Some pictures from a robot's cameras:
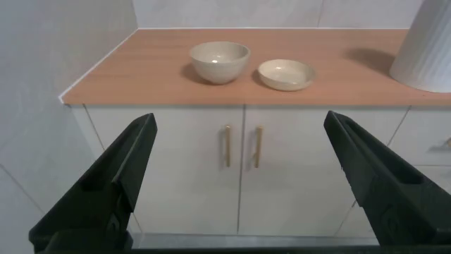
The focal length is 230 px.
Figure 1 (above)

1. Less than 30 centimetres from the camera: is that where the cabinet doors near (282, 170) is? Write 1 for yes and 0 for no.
0
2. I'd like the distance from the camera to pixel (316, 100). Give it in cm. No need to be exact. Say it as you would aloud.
fifty-one centimetres
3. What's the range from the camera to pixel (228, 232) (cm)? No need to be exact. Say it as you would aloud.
eighty-seven centimetres
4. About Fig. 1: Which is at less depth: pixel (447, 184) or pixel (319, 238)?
pixel (447, 184)
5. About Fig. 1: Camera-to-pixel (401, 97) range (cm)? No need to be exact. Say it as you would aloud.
fifty-three centimetres
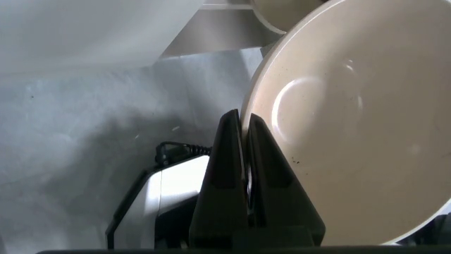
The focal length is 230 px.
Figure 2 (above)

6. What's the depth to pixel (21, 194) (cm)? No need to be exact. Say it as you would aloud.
fifty-eight centimetres
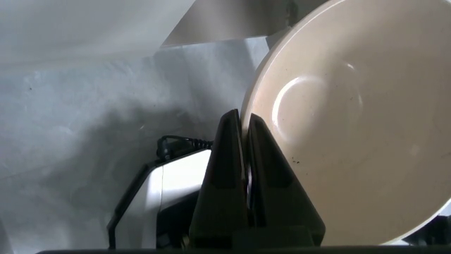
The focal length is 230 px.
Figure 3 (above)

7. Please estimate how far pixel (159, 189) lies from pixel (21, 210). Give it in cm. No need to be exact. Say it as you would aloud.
forty centimetres
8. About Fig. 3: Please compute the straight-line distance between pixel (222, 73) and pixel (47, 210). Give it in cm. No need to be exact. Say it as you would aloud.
sixty-seven centimetres
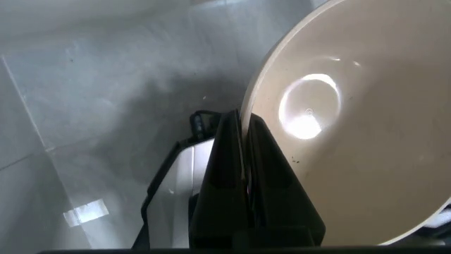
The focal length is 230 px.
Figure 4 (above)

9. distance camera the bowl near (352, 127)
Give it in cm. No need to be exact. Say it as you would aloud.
eighteen centimetres
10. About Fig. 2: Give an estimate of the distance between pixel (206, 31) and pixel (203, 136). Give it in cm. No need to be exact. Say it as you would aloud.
thirty-five centimetres
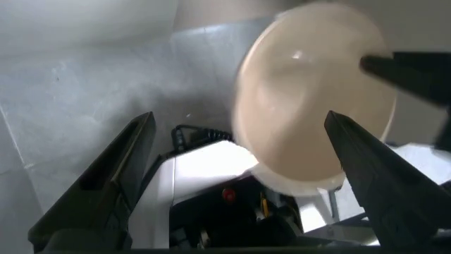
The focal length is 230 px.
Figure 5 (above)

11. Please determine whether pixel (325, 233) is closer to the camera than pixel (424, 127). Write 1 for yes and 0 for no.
1
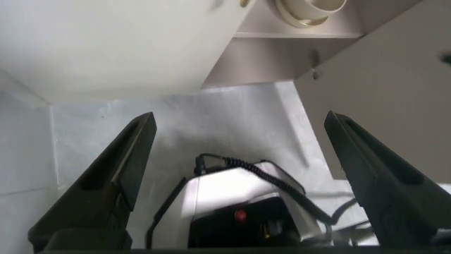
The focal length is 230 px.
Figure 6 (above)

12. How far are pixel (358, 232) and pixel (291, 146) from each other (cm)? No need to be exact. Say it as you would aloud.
fifty-three centimetres
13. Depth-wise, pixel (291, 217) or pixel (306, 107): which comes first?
pixel (291, 217)
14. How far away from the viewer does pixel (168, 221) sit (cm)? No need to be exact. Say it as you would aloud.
fifty-five centimetres
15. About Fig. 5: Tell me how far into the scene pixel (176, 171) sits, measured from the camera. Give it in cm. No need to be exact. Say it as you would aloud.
forty-seven centimetres
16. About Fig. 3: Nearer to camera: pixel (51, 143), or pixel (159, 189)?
pixel (159, 189)
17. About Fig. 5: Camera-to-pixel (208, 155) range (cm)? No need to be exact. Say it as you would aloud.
forty-eight centimetres
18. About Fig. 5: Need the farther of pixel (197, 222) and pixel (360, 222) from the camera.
pixel (197, 222)
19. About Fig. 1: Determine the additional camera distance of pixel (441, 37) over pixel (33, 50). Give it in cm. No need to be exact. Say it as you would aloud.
ten centimetres
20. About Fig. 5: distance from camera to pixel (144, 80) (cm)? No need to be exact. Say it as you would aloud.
sixty-six centimetres
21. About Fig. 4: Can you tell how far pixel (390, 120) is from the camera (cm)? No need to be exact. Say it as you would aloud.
sixteen centimetres
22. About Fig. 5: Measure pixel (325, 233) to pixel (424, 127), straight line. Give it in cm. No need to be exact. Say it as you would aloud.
thirty-three centimetres
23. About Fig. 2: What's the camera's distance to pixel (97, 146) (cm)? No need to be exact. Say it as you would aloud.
sixty-six centimetres
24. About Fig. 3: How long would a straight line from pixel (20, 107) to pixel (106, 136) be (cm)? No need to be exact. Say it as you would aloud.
twenty-one centimetres
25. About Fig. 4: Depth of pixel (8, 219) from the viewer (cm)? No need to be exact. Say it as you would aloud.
forty-four centimetres
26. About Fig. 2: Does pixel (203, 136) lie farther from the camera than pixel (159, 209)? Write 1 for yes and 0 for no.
1
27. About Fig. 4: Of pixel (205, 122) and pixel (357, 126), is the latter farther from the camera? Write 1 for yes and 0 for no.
0
